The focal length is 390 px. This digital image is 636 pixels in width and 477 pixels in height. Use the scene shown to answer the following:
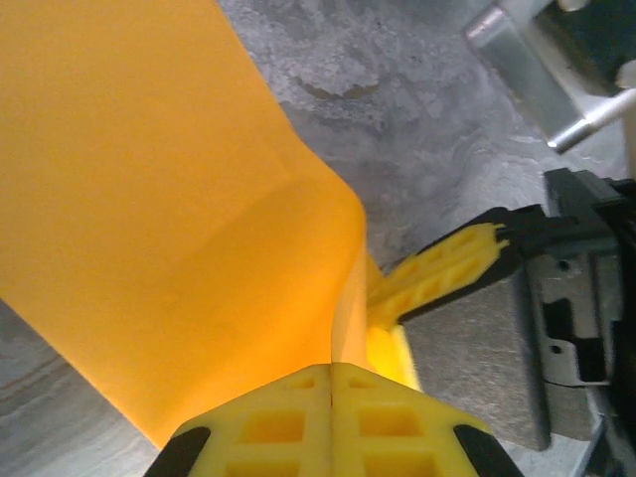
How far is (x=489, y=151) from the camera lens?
0.206 meters

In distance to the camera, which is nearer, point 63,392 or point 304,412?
point 304,412

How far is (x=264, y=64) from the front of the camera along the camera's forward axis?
0.135 m

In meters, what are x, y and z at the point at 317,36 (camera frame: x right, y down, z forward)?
(-0.002, -0.077, 0.147)

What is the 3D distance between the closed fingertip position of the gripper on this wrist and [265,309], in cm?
4.5

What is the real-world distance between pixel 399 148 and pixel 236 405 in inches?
5.16

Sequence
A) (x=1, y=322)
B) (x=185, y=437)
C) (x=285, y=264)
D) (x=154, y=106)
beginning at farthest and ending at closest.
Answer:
(x=285, y=264), (x=154, y=106), (x=1, y=322), (x=185, y=437)

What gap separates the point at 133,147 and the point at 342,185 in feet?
0.243

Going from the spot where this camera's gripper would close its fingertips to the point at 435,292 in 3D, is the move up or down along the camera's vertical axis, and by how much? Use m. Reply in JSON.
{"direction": "up", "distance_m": 0.019}

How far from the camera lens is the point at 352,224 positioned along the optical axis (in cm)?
15.2

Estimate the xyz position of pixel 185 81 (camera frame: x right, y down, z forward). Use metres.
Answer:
(-0.042, -0.049, 0.120)

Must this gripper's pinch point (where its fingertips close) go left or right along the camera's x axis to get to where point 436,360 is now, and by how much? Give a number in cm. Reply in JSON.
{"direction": "right", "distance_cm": 3.2}

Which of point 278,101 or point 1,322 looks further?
point 278,101

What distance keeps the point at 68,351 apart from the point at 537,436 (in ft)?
0.437

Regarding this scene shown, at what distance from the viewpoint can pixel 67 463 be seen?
102mm

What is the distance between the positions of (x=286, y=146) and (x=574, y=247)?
94 millimetres

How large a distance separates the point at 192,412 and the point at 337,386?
0.064 m

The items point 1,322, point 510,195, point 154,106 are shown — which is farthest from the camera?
point 510,195

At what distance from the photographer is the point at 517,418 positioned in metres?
0.113

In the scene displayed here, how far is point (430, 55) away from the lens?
0.596 feet

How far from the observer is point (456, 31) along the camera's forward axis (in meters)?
0.192

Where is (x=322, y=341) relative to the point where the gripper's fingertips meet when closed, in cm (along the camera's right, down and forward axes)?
(-0.1, 0.3, 5.1)

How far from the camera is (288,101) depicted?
140 millimetres

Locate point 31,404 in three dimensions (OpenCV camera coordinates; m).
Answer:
(-0.074, 0.042, 0.097)

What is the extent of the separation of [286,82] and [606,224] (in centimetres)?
11.0

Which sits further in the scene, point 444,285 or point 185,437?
point 444,285

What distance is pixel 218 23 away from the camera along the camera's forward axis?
12.6cm
